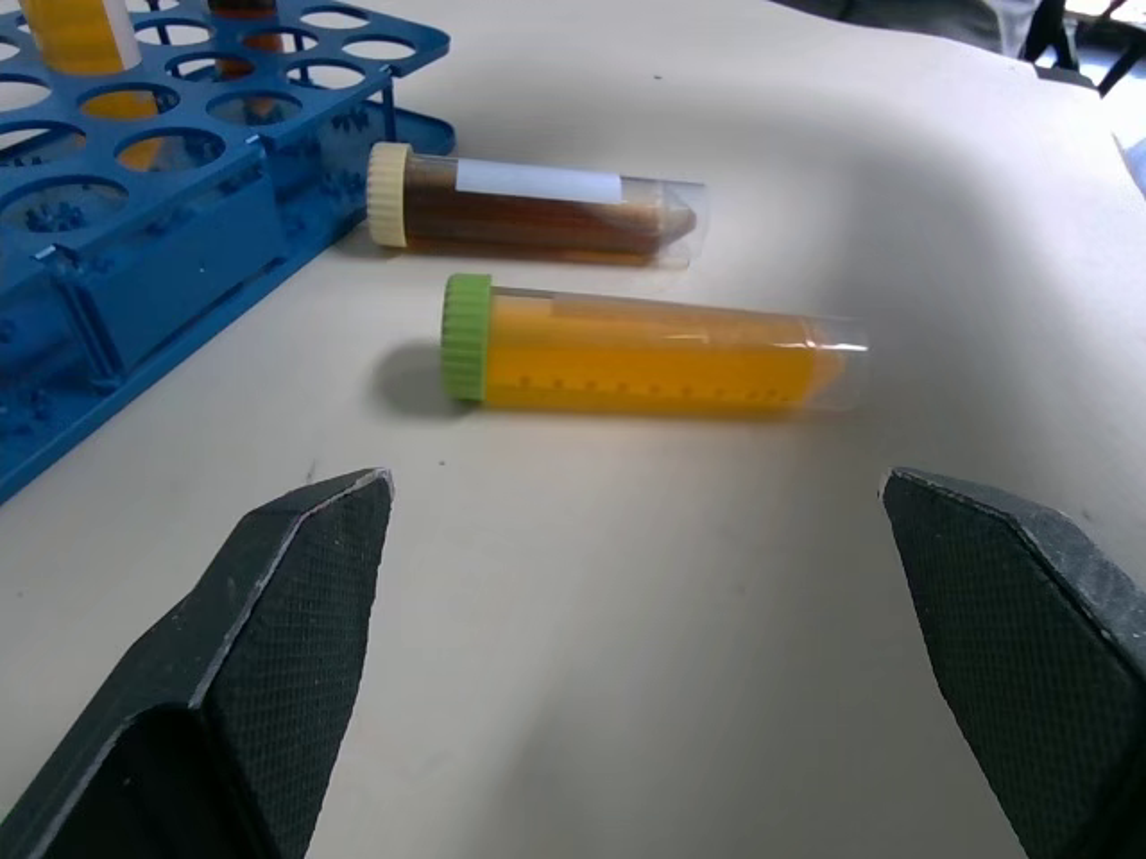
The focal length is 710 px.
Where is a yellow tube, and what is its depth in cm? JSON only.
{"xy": [520, 348], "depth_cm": 18.7}
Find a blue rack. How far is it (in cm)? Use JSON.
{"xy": [153, 224], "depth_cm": 18.6}
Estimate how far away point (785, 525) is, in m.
0.18
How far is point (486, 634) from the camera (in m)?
0.15
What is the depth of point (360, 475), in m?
0.10
